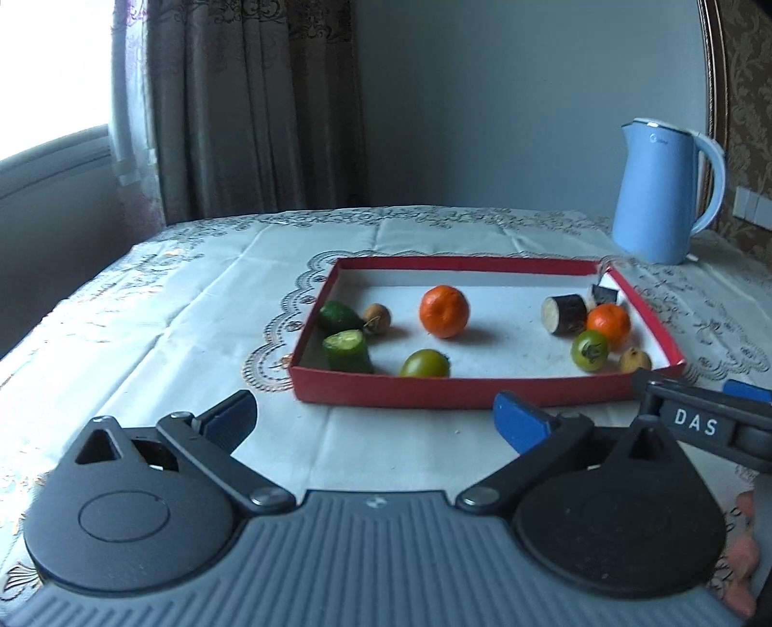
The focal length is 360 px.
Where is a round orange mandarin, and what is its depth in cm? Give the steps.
Position in the image: (444, 310)
Edge pixels: (437, 338), (451, 286)
Span in the image = √((451 − 437)² + (338 − 286)²) = 54 px
Actual span ≈ 4.4 cm
Distance from the camera = focal length × actual span ÷ span in the image = 360 × 4.4 ÷ 54 = 29.3 cm
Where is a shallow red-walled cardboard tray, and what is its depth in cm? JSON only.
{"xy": [463, 391], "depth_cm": 22.3}
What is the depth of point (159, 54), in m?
0.545
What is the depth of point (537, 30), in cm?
82.4
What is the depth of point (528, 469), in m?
0.068
